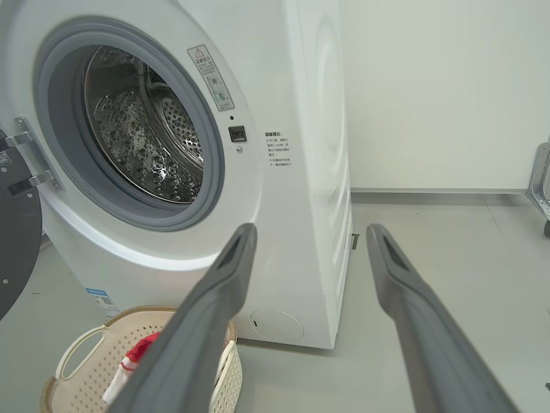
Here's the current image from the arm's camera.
Q1. Depth reading at the cream basket at pixel (82, 367)?
(a) 527 mm
(b) 1124 mm
A1. a

Q2. Under 900 mm from the camera, the washing machine at pixel (306, 114)?
(a) No
(b) Yes
A2. b

Q3. What depth would a depth sensor at the camera report for the point at (295, 180)?
(a) 755 mm
(b) 210 mm
(c) 398 mm
A3. c

Q4. Can you tell how far the point at (47, 156) is from the camera?
(a) 551 mm
(b) 54 mm
(c) 117 mm
(d) 254 mm
A4. a

Q5. What depth would a depth sensor at the camera report for the point at (491, 118)?
(a) 491 mm
(b) 829 mm
A5. b

